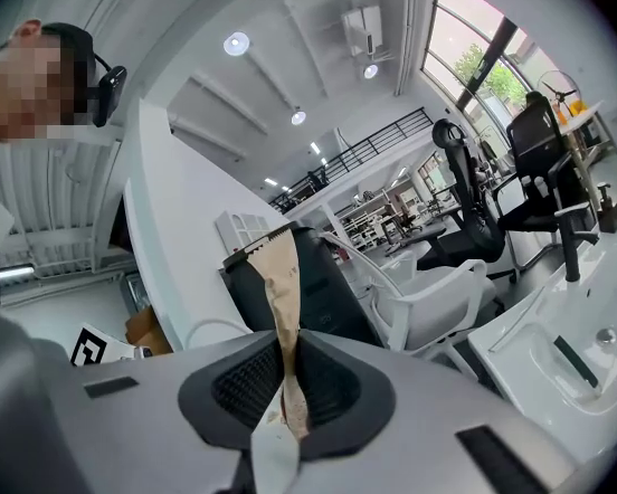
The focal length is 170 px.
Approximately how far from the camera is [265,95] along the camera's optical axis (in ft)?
11.875

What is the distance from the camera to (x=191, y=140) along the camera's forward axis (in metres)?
3.693

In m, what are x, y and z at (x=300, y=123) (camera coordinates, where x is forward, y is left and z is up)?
(4.749, 0.199, 3.969)

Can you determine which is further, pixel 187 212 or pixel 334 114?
pixel 334 114

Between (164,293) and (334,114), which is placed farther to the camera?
(334,114)

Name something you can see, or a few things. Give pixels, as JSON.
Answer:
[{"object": "packet", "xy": [278, 287]}]

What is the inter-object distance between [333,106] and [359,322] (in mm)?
6209

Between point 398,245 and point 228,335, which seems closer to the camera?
point 228,335

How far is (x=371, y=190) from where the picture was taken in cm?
560.0

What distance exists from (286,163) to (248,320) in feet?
18.936

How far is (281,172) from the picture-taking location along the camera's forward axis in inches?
224.30

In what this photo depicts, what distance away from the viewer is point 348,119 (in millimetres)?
4845

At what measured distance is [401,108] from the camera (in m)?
4.194

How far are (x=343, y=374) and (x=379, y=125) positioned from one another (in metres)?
6.361

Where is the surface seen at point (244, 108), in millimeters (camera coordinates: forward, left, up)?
(3664, 1664, 3791)

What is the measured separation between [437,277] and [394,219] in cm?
381.0

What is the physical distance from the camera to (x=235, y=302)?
823 millimetres

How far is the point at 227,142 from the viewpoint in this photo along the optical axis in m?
4.422
